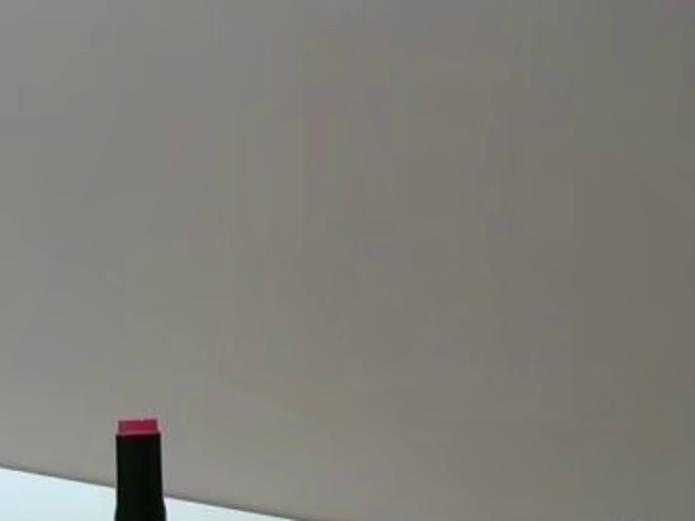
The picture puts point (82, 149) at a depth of 17.7 inches.
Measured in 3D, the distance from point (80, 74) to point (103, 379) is 7.1 inches.
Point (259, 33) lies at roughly 15.3 inches from the camera.
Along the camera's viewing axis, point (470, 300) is 15.0 inches out.
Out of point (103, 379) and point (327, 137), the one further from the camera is point (103, 379).
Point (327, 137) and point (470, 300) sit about 4.2 inches from each other.
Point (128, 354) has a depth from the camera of 18.8 inches.
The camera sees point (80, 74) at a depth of 17.2 inches.
